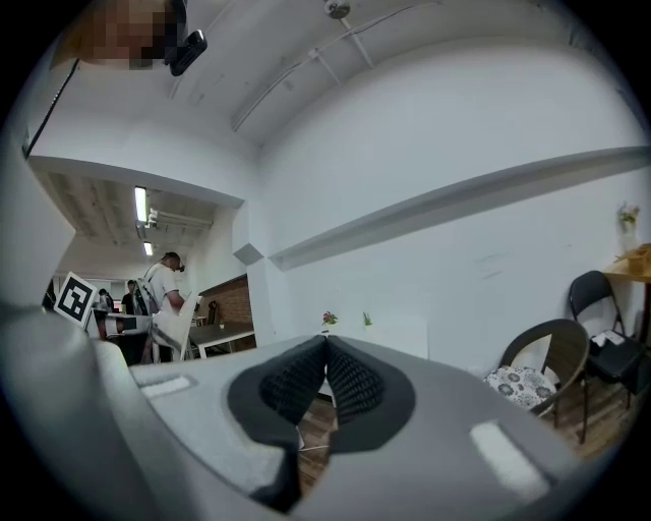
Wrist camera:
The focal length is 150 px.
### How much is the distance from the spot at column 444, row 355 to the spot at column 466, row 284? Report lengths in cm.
About 46.5 cm apart.

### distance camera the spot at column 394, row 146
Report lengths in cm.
Somewhere near 82.3 cm.

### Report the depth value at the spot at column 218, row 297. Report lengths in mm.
It's about 2847 mm away.

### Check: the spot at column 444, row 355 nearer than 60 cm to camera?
No.

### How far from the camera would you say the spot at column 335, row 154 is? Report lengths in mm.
The camera is 1087 mm from the spot at column 335, row 154.

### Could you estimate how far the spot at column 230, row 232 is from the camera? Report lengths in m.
Roughly 2.303 m.

